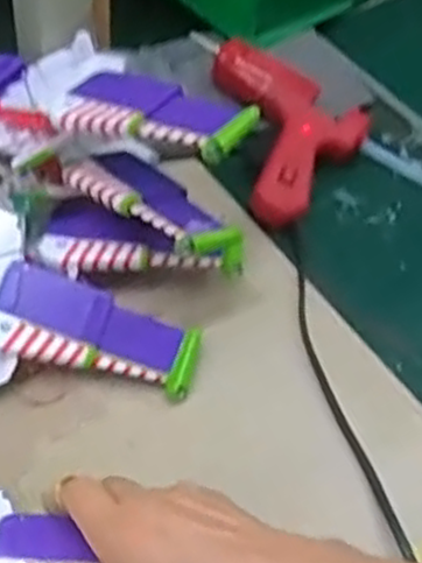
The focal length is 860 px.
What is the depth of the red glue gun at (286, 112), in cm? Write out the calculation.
Opposite edges: (230, 39), (293, 224)
Real size ≈ 13.3 cm
Size in the image = √((293 - 230)² + (224 - 39)²) = 195 px
Distance = focal length · real size / size in the image = 860 · 13.3 / 195 = 58.7 cm
